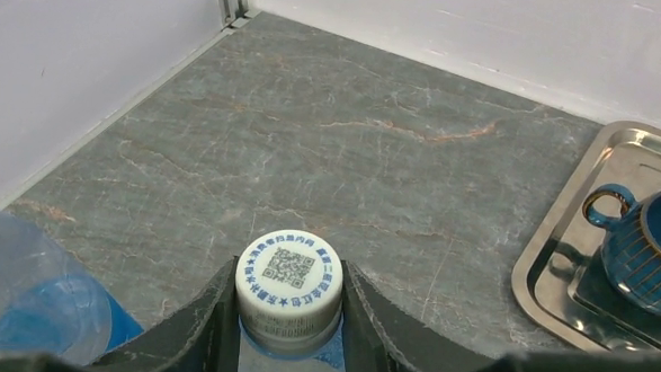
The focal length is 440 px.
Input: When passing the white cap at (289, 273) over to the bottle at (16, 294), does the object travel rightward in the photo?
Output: No.
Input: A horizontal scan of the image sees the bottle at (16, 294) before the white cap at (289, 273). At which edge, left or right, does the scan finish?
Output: Right.
